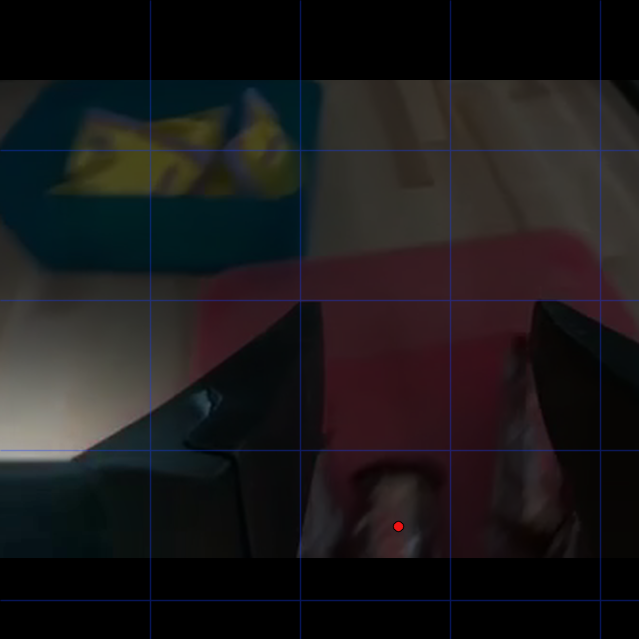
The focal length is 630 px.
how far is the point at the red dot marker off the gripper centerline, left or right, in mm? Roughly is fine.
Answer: left 5 mm
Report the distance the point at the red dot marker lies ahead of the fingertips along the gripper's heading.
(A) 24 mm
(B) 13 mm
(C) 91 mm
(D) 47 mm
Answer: C
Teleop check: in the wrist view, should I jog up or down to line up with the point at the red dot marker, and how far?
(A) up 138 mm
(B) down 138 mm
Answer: B
